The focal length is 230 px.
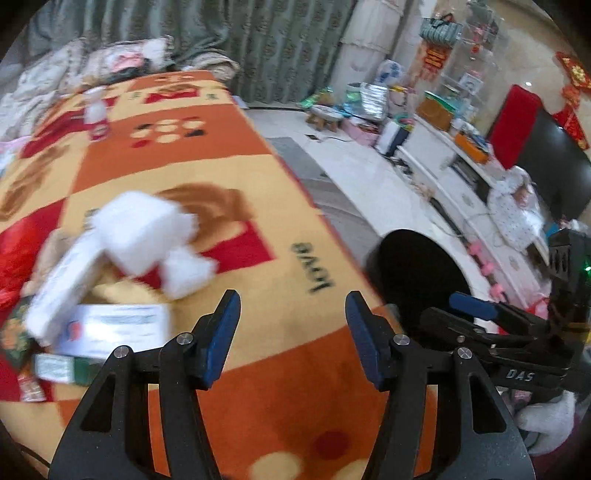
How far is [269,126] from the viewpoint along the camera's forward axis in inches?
60.73

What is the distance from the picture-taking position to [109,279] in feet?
0.527

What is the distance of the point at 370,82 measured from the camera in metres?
1.722

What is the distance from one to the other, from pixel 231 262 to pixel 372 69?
7.692 feet

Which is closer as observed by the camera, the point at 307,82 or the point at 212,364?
the point at 212,364

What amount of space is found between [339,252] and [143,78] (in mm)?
986

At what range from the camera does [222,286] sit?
192 millimetres

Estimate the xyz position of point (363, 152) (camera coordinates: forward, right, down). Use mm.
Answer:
(1627, 551, -696)

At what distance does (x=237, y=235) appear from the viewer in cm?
23.1

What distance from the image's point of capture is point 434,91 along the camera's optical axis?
1.318m

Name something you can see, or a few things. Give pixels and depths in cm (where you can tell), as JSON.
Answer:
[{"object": "low cabinet", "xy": [443, 155], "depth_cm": 125.4}, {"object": "small bottle", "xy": [94, 118]}, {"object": "white paper box", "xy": [114, 328], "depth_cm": 12.2}, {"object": "small green packet", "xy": [62, 367]}, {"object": "black trash bin", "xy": [420, 269], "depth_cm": 35.7}]

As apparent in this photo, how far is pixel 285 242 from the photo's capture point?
0.783 ft

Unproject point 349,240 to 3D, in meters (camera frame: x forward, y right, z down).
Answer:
(0.964, 0.247, -0.004)

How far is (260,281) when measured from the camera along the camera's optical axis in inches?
8.01

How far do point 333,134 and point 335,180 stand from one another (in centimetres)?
69.7

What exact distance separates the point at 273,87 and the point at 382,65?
106.7 cm

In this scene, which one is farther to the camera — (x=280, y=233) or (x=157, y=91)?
(x=157, y=91)

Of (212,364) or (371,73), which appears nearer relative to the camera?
(212,364)
